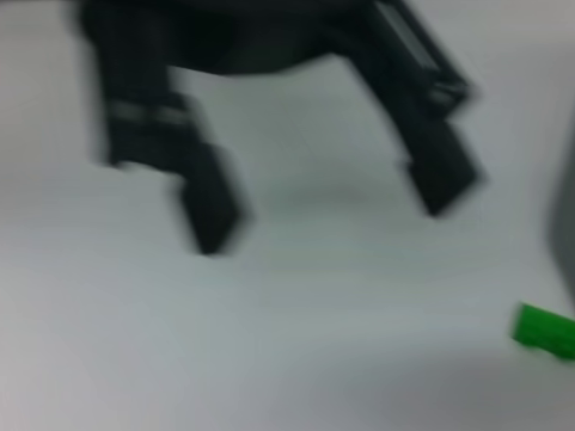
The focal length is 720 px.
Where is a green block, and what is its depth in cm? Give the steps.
Position in the image: (551, 331)
Edge pixels: (546, 351), (559, 315)
Size in the image = √((559 - 546)² + (351 - 315)²) = 38 px
Real size ≈ 1.7 cm
Depth = focal length × real size / size in the image = 720 × 1.7 / 38 = 32.2 cm
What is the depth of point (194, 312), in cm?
33.5
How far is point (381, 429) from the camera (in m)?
0.29
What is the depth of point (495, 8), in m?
0.54
